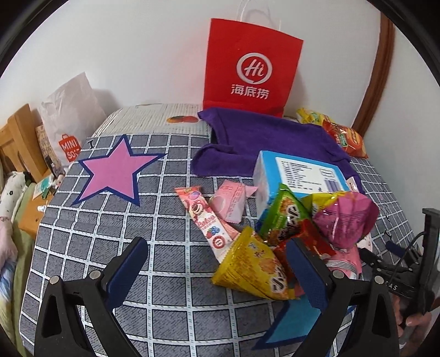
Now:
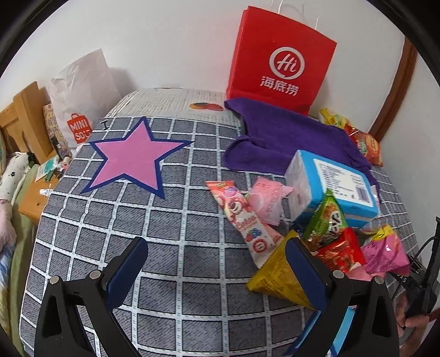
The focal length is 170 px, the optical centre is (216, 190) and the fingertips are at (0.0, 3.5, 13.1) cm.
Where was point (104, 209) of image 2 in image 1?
[90, 217]
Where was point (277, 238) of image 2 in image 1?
[234, 235]
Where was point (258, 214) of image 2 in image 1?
[218, 214]
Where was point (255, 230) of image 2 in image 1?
[214, 228]
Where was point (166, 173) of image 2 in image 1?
[141, 183]
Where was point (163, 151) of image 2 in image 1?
[140, 165]
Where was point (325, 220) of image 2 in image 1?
[282, 214]
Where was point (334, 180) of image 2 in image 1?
[298, 175]
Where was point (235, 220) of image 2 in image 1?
[197, 220]
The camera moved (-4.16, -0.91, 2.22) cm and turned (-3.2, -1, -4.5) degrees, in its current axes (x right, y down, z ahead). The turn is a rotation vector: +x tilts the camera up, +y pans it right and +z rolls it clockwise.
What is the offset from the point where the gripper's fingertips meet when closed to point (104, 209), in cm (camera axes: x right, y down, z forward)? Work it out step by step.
Same point in image 1: (90, 217)
Lens distortion: too large to triangulate
Depth by eye: about 17.3 cm
Right of the camera: about -13.7 cm
Down from the camera: about 2.3 cm
Offset = (right, down, depth) - fingertips = (-13.7, 2.3, 17.3) - (0.0, 3.5, 13.1) = (-13.7, -1.2, 4.2) cm
Between the fingers? no
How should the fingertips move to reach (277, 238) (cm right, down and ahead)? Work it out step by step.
Same point in image 1: (234, 235)
Lens distortion: too large to triangulate
Depth by eye: about 15.5 cm
Right of the camera: about 6.0 cm
Down from the camera: about 4.8 cm
Offset = (right, down, depth) - fingertips = (6.0, 4.8, 15.5) - (0.0, 3.5, 13.1) = (6.0, 1.3, 2.4) cm
Between the fingers? no
